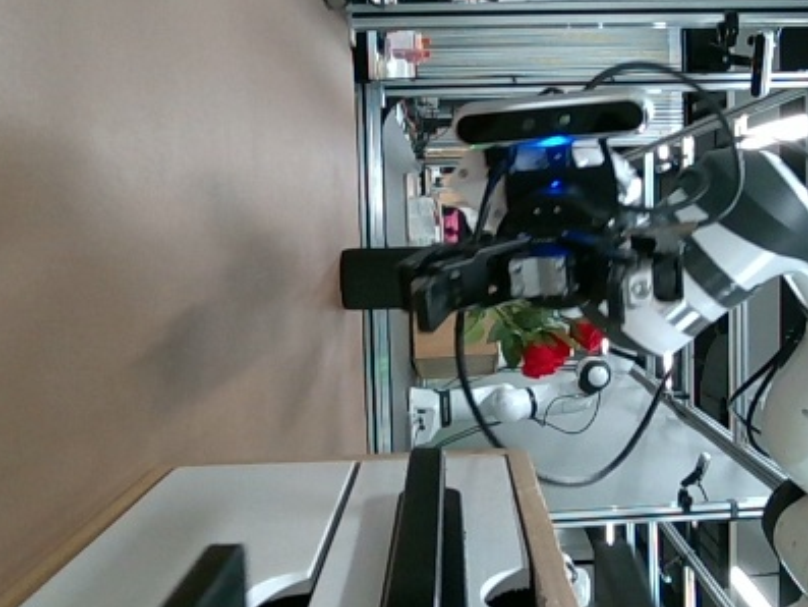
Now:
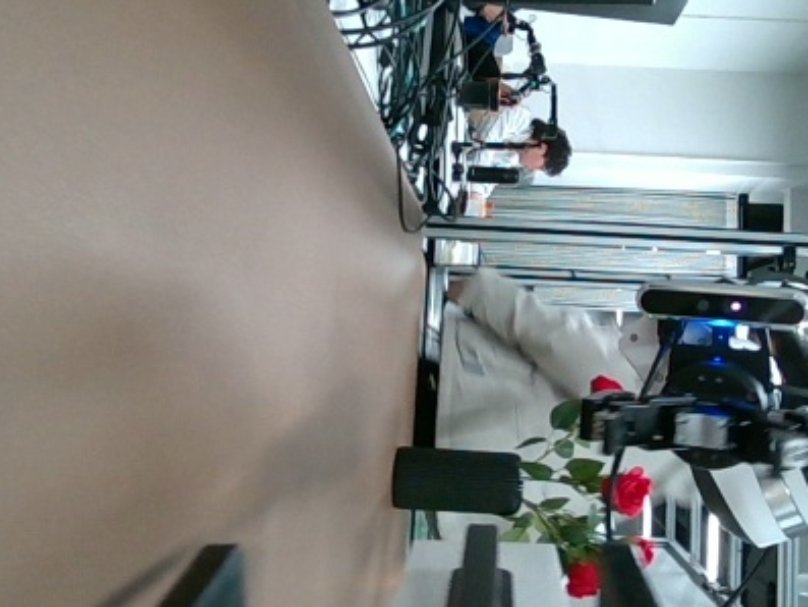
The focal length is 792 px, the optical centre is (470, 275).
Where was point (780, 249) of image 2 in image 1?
[722, 17]
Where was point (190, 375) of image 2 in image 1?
out of view
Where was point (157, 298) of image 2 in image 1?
out of view
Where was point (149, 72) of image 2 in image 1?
out of view
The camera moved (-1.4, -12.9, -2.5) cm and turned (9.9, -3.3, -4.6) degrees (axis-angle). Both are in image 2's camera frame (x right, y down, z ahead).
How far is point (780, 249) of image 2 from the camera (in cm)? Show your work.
Same point in image 1: (722, 17)
Lens distortion: small
Without the rotation = (722, 17) rotated by (-9.9, 3.3, 4.6) degrees = (777, 180)
Disparity in y = 180 − 249 = -69 px
Pixels from centre = 180 − 275 = -95 px
Depth = (focal length × move down − pixels from centre × move ahead) ÷ disparity = (792 × (-12.9) − (-95) × (-2.5)) ÷ (-69) = (-10216.8 − 237.5) ÷ (-69) = -10454.3 ÷ (-69) = 151.5 cm
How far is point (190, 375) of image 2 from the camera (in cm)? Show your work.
Same point in image 1: out of view, so can't triangulate
Depth ≈ 38.2 cm
